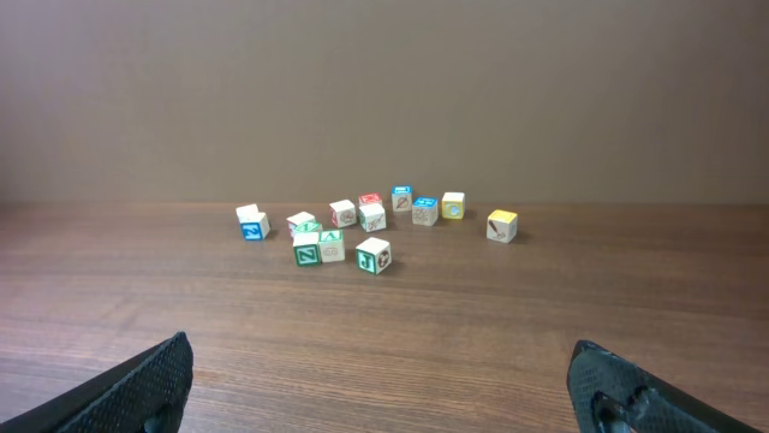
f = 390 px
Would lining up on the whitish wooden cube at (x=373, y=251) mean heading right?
no
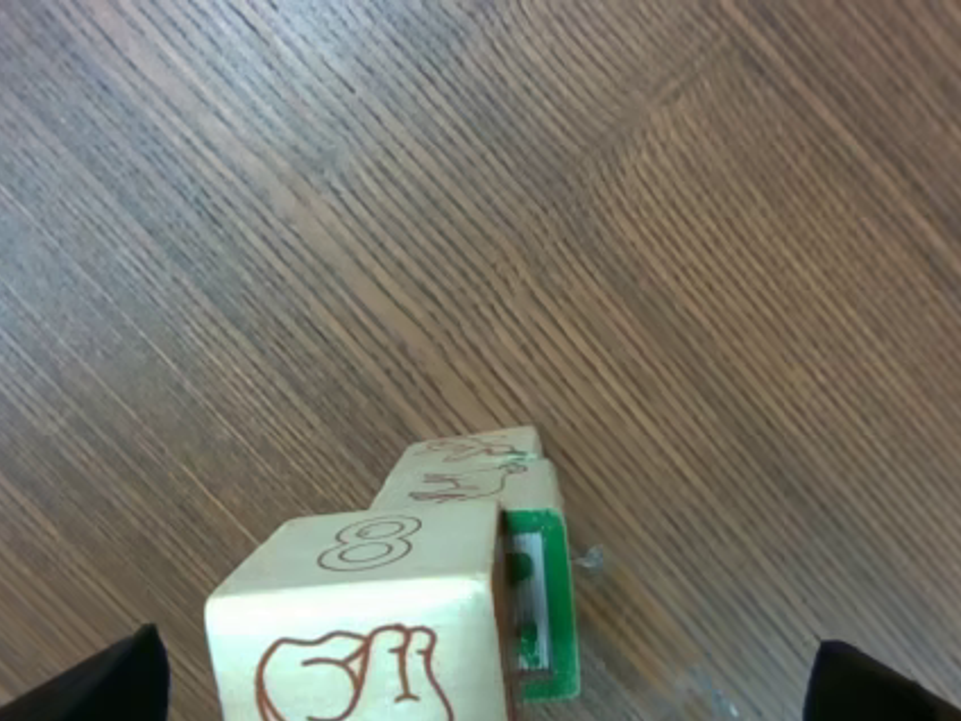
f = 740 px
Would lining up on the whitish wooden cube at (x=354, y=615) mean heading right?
no
